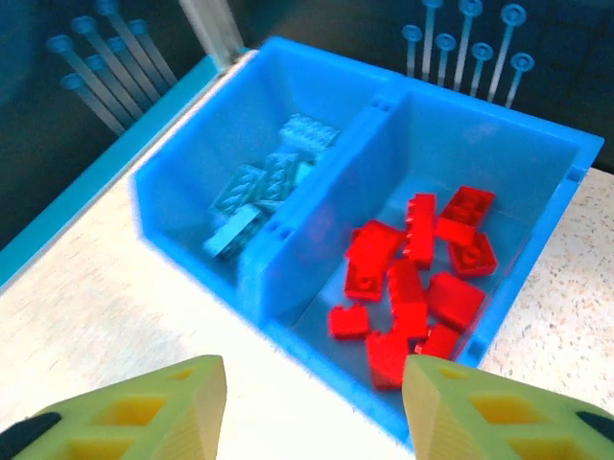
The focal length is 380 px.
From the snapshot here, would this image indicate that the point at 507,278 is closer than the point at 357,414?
Yes

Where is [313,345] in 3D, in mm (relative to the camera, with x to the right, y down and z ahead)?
(4, 99, 334)

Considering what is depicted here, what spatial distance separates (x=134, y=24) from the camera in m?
0.493

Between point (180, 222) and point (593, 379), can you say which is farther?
point (180, 222)

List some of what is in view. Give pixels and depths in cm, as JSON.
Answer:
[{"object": "divider", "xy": [317, 201], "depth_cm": 27.6}]

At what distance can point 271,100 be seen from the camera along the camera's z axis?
0.409 m

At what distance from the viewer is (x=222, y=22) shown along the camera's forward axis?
555 mm

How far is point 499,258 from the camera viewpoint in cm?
33.3

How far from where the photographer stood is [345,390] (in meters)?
0.265

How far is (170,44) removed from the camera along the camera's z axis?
544 mm

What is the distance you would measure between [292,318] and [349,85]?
221mm

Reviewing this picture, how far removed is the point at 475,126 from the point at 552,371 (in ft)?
0.661

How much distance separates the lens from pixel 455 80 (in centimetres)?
39.1

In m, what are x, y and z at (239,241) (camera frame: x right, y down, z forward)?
(-0.069, 0.008, 0.377)

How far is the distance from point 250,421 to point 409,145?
0.288 m

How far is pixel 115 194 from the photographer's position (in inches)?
19.04

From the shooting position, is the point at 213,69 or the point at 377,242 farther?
the point at 213,69

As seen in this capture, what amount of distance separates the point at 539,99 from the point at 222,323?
0.370 meters
